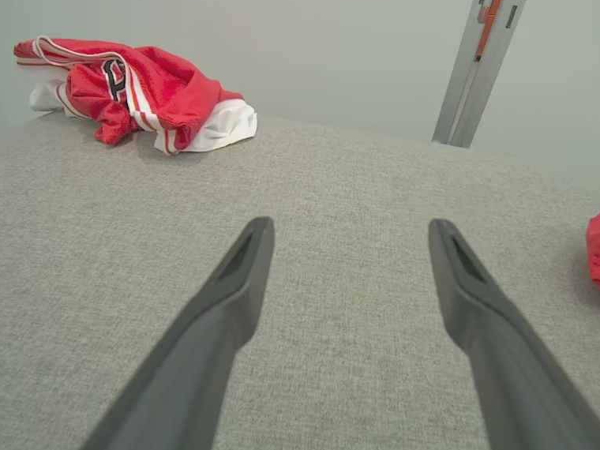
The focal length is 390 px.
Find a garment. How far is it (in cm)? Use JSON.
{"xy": [134, 88], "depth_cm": 32.8}
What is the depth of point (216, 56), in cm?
70.1
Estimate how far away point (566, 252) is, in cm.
29.2
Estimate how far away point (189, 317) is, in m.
0.074
